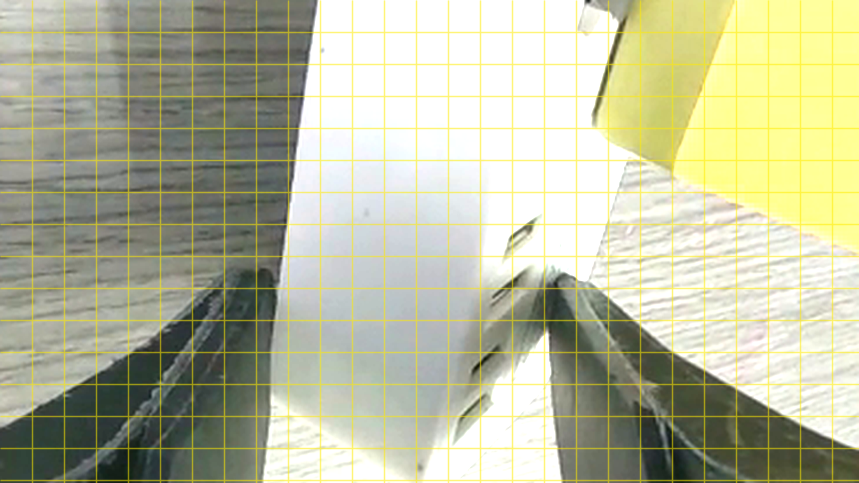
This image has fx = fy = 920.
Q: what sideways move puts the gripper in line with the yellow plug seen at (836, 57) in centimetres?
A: right 4.8 centimetres
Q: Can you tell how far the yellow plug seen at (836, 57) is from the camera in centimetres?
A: 10.1 centimetres
